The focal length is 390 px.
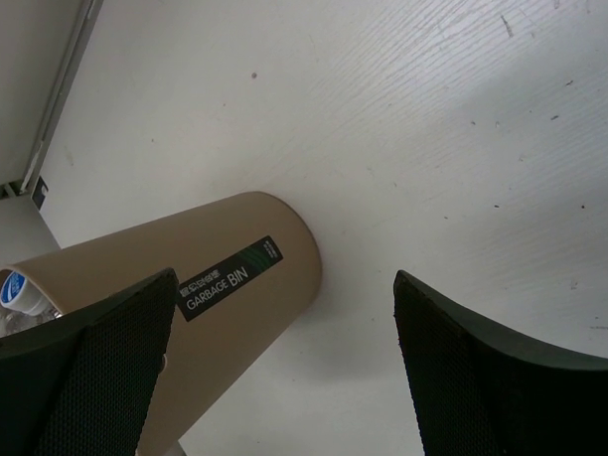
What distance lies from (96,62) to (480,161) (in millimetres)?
521

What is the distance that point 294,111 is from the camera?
38.0 centimetres

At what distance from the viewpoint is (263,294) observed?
0.345 metres

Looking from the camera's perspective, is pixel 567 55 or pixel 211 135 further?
pixel 211 135

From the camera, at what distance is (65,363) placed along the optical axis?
3.09 inches

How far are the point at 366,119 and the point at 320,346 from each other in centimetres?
27.8

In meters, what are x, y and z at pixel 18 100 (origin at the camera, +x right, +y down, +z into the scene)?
(-0.477, -0.212, 0.642)

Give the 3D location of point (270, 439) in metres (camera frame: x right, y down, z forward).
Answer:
(-0.054, 0.346, 0.625)

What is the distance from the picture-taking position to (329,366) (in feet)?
1.575

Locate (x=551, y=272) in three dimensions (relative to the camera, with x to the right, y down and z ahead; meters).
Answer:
(0.190, 0.034, 0.296)

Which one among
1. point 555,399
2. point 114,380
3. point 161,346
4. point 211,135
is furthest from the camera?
point 211,135

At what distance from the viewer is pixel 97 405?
0.298 ft

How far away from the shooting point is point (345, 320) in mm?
437

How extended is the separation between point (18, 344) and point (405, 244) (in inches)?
12.66

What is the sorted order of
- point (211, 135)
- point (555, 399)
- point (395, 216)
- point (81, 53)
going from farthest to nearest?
point (81, 53) > point (211, 135) > point (395, 216) > point (555, 399)

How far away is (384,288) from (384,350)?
77 millimetres

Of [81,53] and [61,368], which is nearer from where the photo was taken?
[61,368]

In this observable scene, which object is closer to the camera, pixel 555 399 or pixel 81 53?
pixel 555 399

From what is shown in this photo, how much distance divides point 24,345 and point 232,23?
38.3 centimetres

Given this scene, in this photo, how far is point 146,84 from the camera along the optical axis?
49.5cm

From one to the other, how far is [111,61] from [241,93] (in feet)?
0.779

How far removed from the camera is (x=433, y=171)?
1.056 feet

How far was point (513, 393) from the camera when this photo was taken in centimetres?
6.4
